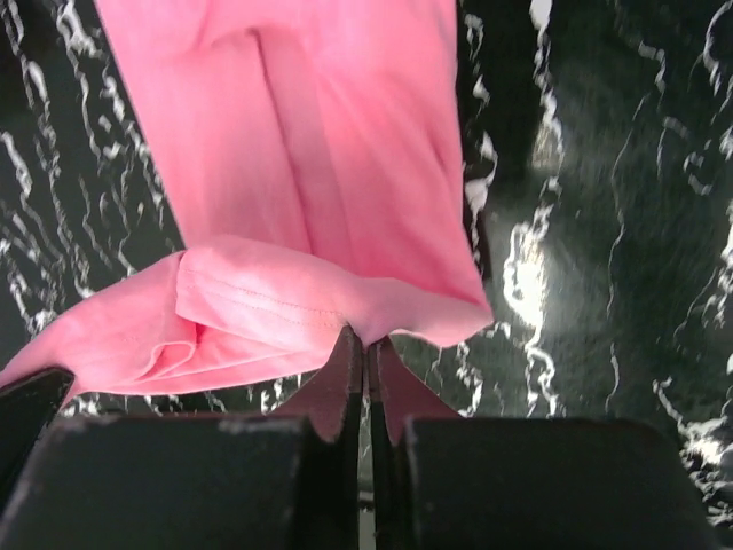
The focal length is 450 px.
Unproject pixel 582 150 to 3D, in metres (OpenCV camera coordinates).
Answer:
(0.123, -0.075, 0.258)

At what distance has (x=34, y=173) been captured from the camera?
384 millimetres

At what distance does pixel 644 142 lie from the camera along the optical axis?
9.77 inches

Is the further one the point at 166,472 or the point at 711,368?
the point at 711,368

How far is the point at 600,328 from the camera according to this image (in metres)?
0.295

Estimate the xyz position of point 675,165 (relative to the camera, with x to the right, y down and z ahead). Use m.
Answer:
(0.170, -0.064, 0.248)

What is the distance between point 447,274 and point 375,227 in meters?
0.056

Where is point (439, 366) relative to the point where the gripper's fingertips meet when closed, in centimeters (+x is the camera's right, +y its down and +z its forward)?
(5.4, 4.6, 19.2)

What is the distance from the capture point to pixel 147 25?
29.8cm

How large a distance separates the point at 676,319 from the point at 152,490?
1.060 ft

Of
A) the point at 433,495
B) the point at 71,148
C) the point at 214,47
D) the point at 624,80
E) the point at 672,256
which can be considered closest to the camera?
the point at 433,495

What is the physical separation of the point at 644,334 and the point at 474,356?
111 millimetres

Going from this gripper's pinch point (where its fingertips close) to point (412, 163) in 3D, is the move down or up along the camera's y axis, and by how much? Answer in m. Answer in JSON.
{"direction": "up", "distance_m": 0.091}

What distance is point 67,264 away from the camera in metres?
0.415

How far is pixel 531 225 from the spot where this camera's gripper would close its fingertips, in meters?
0.177

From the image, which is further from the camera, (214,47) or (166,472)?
(214,47)

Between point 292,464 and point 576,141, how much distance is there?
27.2 centimetres

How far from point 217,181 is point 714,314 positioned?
34.1cm

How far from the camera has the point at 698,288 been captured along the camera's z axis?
269 mm

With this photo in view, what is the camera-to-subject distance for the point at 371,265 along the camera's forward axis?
304 mm

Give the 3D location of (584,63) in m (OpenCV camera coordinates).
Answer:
(0.116, -0.118, 0.242)

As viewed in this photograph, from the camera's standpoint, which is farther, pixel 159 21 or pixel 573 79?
pixel 159 21

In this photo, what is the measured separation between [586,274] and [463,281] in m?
0.079

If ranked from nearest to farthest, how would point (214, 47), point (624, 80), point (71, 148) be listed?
1. point (624, 80)
2. point (214, 47)
3. point (71, 148)

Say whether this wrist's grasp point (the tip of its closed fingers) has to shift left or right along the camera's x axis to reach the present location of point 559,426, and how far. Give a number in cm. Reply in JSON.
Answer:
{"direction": "right", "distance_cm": 1.6}

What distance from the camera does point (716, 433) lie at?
300 mm

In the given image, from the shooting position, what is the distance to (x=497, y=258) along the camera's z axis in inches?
11.68
